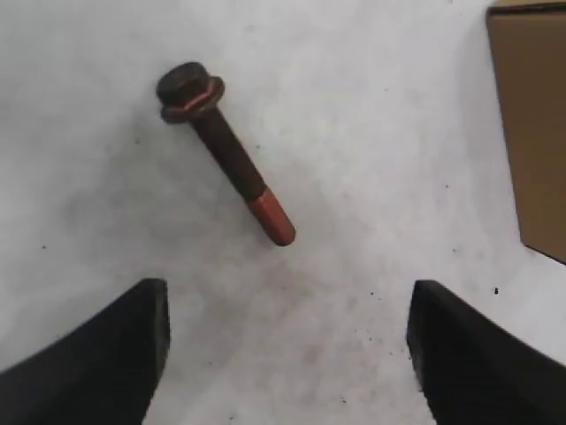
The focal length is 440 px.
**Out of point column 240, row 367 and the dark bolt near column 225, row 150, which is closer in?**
dark bolt near column 225, row 150

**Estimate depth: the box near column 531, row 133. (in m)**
0.211

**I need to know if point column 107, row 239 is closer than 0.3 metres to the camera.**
yes

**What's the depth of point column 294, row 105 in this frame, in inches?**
6.1

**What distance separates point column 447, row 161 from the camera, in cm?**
20.9

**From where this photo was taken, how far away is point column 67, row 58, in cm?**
11.4

